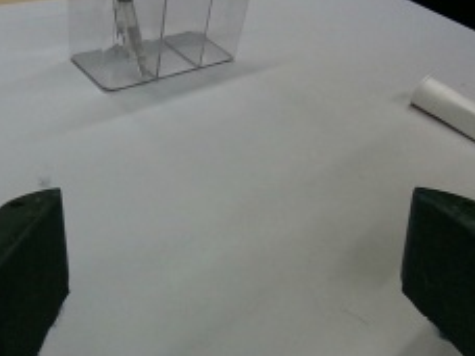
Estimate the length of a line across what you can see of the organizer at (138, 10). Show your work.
Physical span: about 13.1 cm
Opposite edges: (69, 10), (244, 10)
Apparent span = 244 - 69 = 175 px
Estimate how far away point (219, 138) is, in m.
0.299
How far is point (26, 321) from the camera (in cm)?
7.6
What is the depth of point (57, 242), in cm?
8.9
